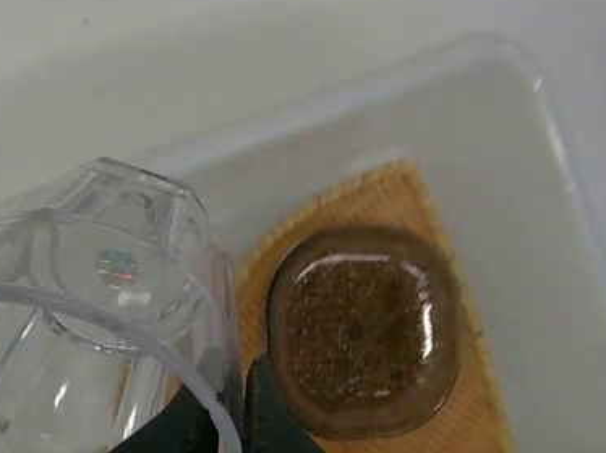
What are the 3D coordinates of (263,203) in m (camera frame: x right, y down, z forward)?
(-0.027, -0.015, 0.432)

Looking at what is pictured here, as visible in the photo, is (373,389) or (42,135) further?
(373,389)

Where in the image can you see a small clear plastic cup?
(65, 329)

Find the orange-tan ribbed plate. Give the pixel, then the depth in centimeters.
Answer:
[456,442], 43.2 centimeters

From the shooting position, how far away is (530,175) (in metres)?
0.402

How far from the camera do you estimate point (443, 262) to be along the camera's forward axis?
0.458 meters

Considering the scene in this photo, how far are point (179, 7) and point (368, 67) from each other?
5.75 inches

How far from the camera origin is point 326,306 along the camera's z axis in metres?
0.437

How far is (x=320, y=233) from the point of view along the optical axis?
431 mm

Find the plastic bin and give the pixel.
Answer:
(585, 222)

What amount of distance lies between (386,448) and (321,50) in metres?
0.288

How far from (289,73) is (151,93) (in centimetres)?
10.1

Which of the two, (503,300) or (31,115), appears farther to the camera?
(503,300)

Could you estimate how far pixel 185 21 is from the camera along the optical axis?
44.1cm

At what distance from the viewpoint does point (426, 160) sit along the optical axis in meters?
0.439

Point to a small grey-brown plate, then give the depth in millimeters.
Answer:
(365, 329), 446 millimeters

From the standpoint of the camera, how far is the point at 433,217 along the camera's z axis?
0.453 m

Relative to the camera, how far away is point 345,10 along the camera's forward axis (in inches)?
19.42

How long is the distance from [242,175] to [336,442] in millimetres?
189

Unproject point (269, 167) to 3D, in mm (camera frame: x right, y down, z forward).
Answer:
(-22, -38, 424)
